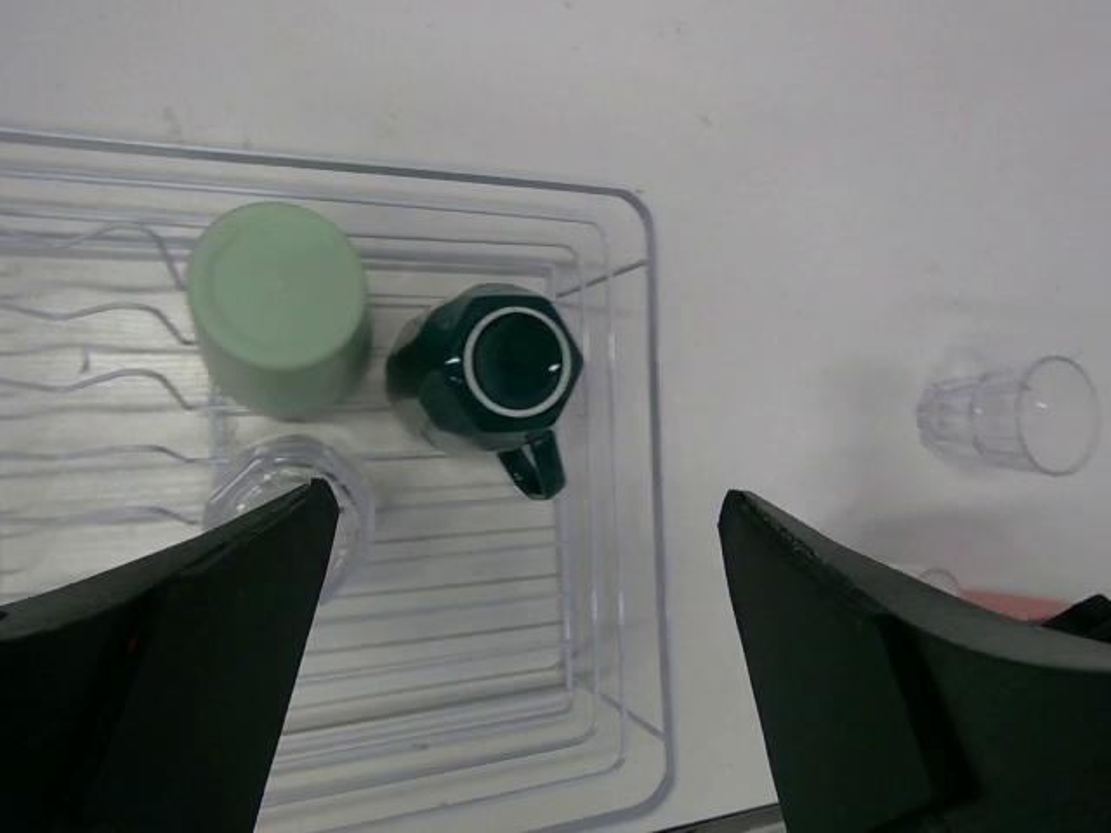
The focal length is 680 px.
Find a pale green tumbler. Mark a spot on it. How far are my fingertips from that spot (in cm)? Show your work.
Where the fingertips would meet: at (526, 501), depth ≈ 14.9 cm
Pale green tumbler: at (275, 282), depth ≈ 23.6 cm
Forward = object depth - fingertip depth = 23.6 - 14.9 = 8.7 cm
Right of the fingertips ≈ -9.1 cm
Down from the fingertips ≈ -6.6 cm
Total distance = √(forward² + right² + down²) = √(8.7² + (-9.1)² + (-6.6)²) = 14.2 cm
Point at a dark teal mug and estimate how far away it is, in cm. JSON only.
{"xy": [483, 372], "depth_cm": 28.0}
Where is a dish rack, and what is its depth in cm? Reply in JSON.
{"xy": [483, 669], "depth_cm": 41.6}
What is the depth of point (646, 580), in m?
0.455
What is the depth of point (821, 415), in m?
0.505
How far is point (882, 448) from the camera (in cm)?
52.4
